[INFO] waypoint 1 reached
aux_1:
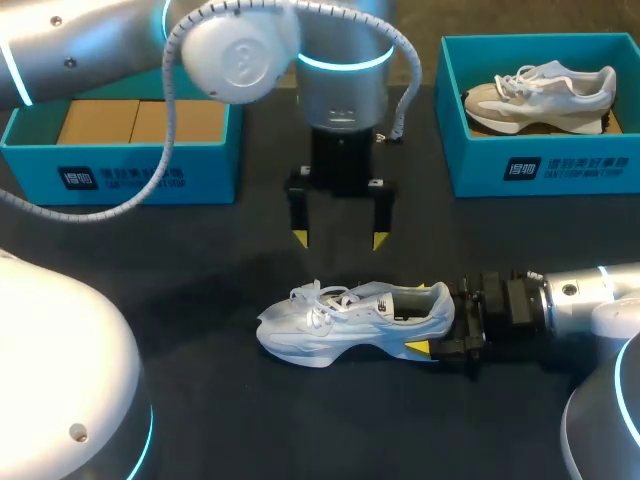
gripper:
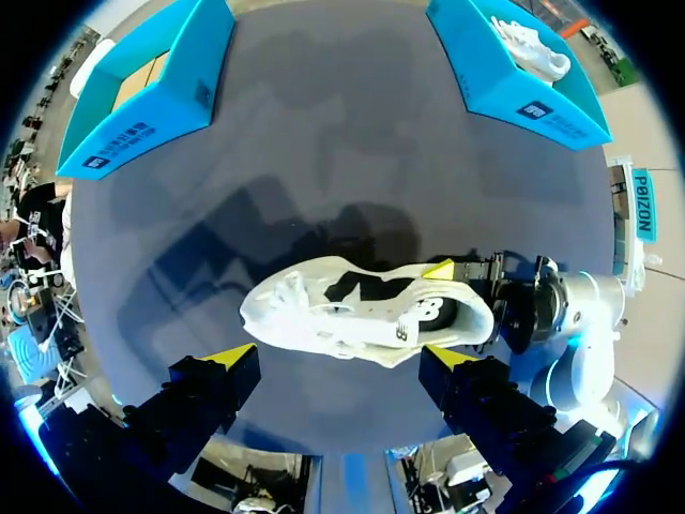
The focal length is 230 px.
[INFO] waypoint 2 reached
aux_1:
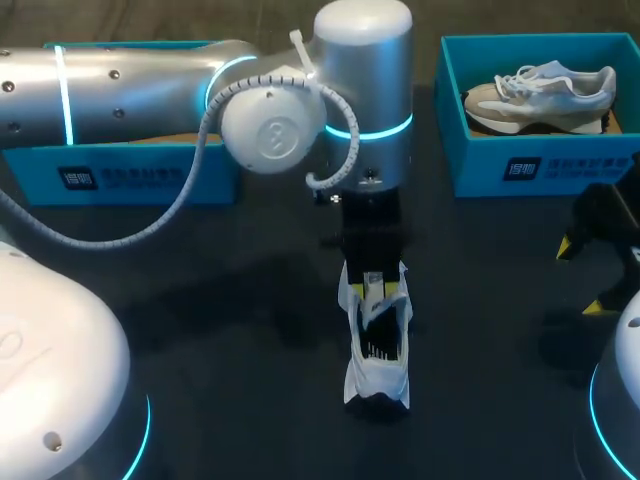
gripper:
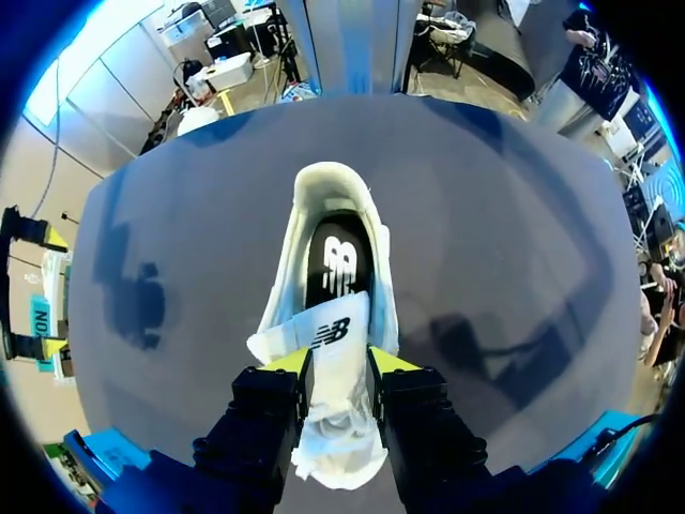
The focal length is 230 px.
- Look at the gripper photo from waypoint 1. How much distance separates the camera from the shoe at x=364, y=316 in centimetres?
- Roughly 20.0 cm.
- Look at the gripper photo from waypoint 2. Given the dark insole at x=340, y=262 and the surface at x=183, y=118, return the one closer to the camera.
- The dark insole at x=340, y=262.
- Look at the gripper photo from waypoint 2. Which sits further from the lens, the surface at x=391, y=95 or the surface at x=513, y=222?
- The surface at x=391, y=95.
